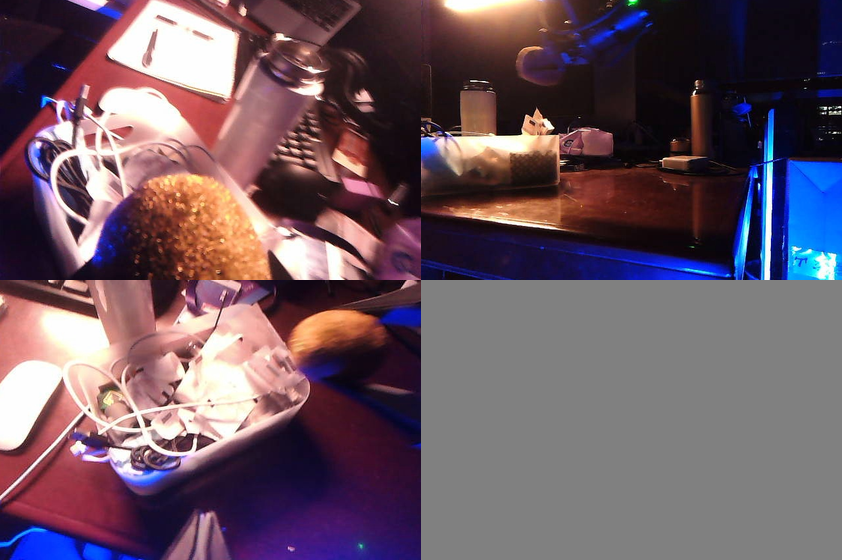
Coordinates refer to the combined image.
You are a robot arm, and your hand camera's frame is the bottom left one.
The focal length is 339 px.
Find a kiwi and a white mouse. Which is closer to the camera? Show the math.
Kiwi: at (336, 342), depth ≈ 23.4 cm
White mouse: at (22, 402), depth ≈ 39.6 cm
Depths: 23.4 < 39.6
Closer to the camera: kiwi
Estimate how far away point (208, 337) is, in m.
0.41
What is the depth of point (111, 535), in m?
0.36
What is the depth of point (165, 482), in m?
0.35
